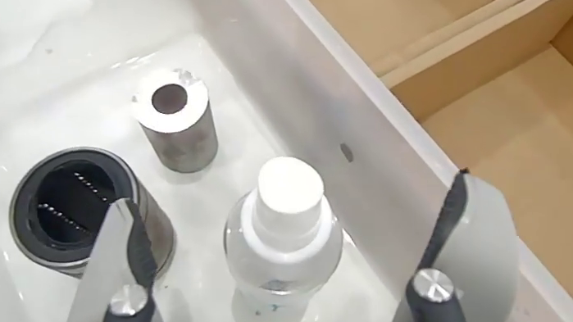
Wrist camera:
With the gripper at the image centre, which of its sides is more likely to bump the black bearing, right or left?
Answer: Left.
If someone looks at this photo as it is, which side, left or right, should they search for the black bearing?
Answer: Left.
